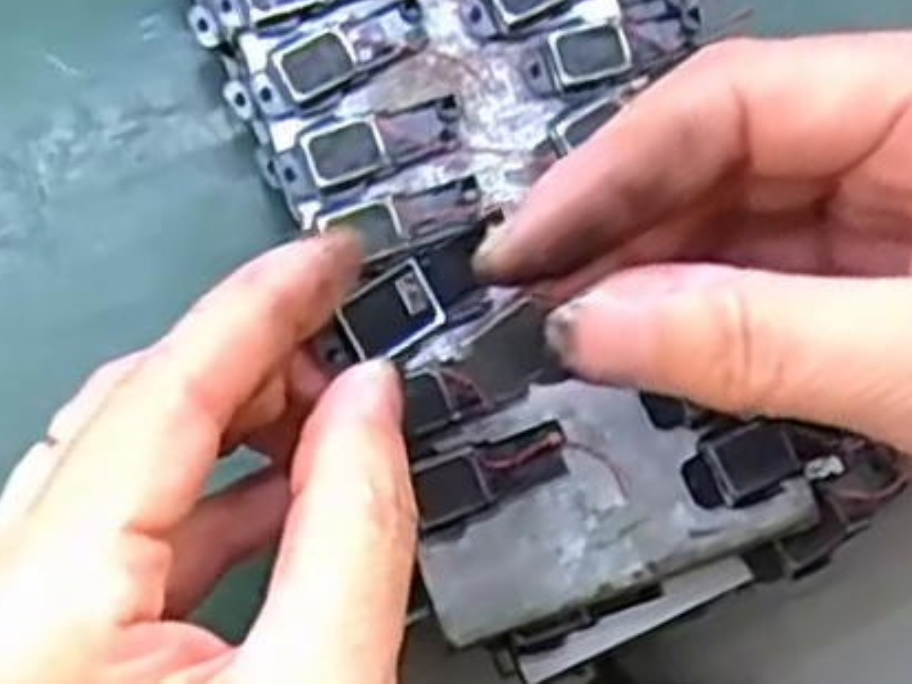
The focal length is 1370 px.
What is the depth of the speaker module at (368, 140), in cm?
28.8
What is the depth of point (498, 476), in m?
0.275
